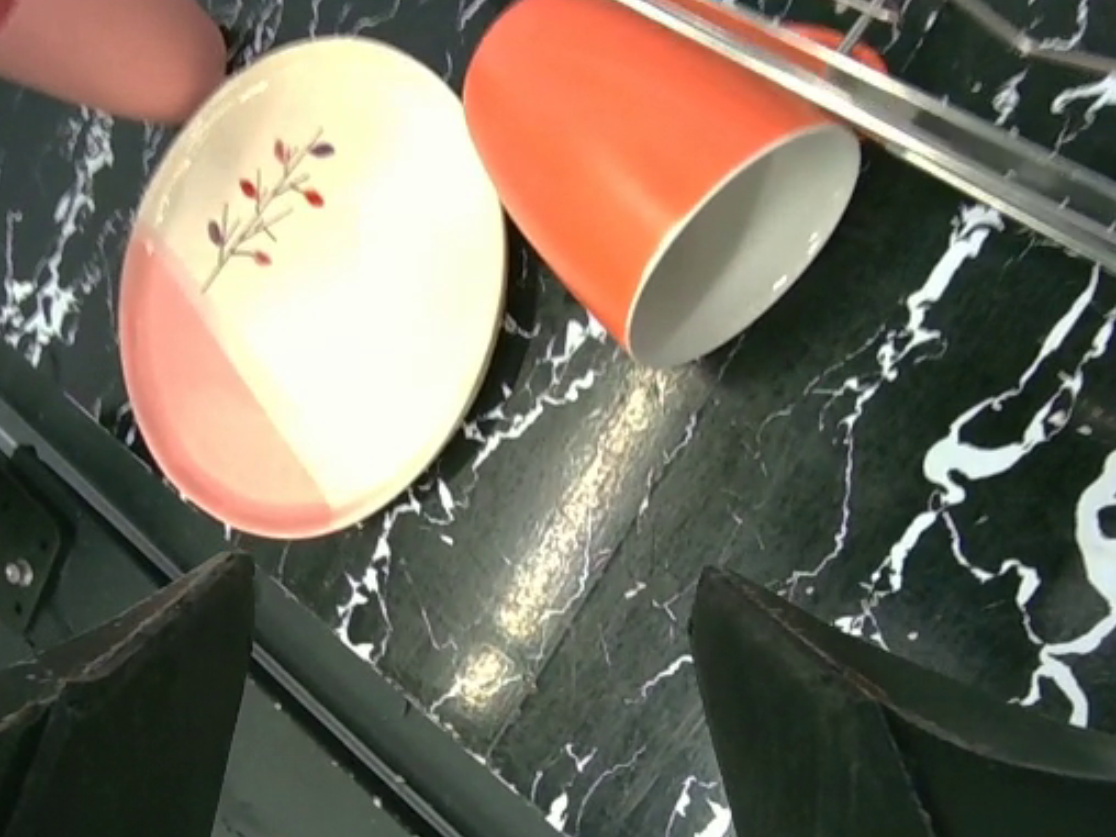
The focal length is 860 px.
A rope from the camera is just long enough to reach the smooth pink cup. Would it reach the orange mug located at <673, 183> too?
yes
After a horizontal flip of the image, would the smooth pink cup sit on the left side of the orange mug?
no
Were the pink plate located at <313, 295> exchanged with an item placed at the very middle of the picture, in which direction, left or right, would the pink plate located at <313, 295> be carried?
right
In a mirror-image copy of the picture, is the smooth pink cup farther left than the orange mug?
no
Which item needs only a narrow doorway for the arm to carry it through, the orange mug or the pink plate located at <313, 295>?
the orange mug
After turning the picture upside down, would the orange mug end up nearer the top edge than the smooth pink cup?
yes
